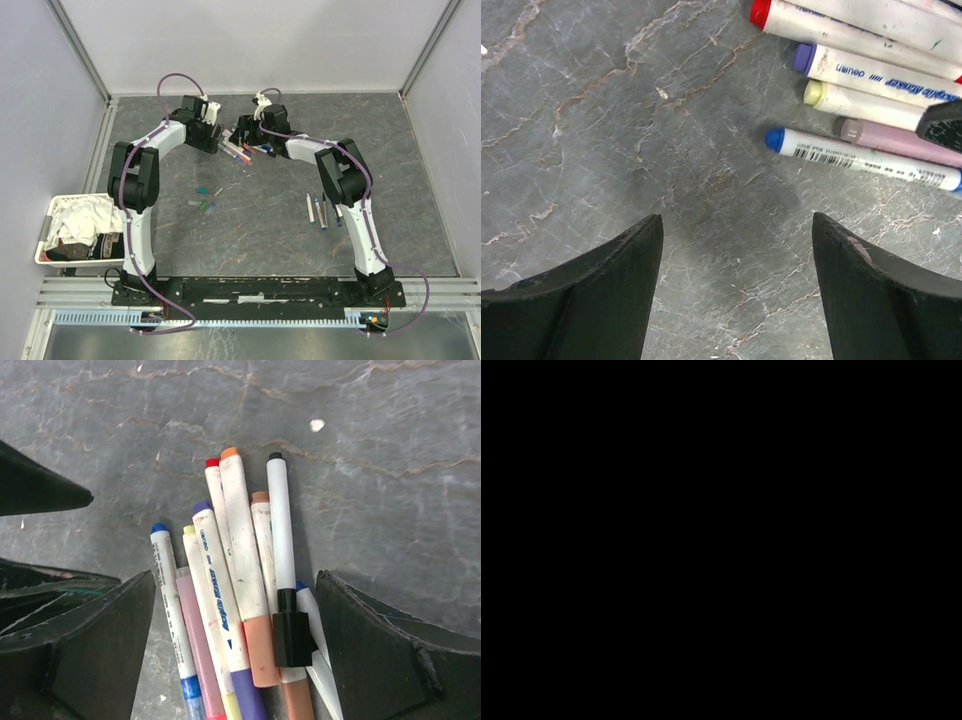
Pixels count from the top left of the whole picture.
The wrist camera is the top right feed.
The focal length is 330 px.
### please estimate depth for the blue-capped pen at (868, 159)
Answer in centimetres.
14.3

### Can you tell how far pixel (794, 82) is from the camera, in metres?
0.145

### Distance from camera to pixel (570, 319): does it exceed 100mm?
No.

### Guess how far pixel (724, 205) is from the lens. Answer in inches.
6.4

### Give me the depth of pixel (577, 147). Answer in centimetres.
15.7

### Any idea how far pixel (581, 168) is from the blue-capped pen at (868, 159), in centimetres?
13.5

